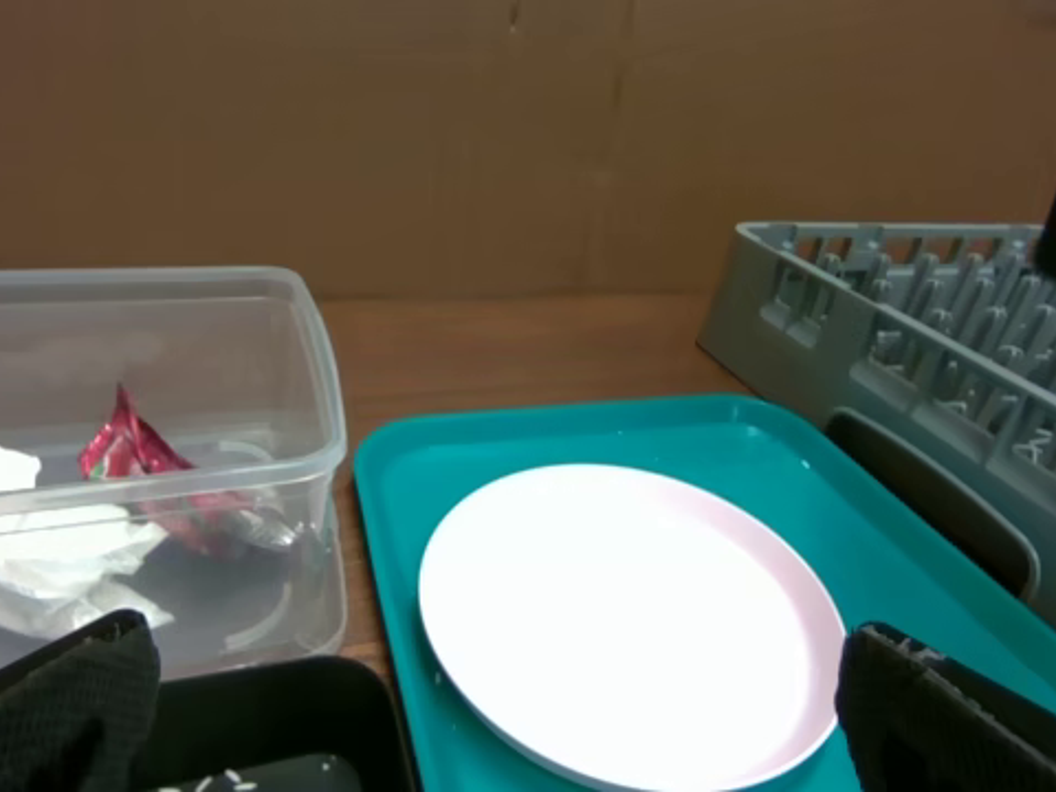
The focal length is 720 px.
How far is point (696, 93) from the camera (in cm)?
61.6
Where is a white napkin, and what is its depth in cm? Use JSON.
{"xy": [18, 570], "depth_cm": 26.8}
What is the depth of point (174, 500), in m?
0.222
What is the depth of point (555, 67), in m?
0.568
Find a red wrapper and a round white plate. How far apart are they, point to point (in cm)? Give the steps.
Red wrapper: at (126, 452), depth ~ 35.0 cm
Round white plate: at (634, 623), depth ~ 32.0 cm
Gap across the image ~ 25.5 cm
Depth gap = 35.0 - 32.0 = 3.0 cm
Straight-line distance = sqrt(gap across the image**2 + depth gap**2) = sqrt(25.5**2 + 3.0**2) = 25.7 cm
